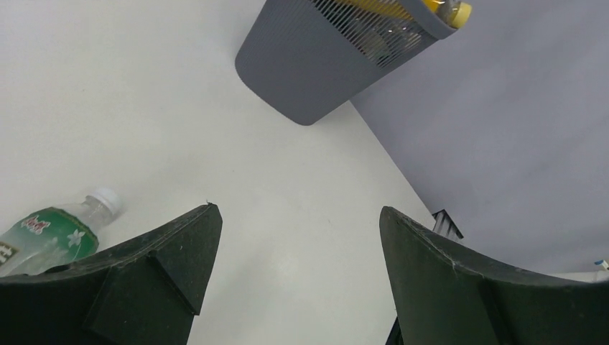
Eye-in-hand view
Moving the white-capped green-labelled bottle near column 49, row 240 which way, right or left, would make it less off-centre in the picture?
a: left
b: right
b: right
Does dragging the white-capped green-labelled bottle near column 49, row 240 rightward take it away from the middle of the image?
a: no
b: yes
a: no
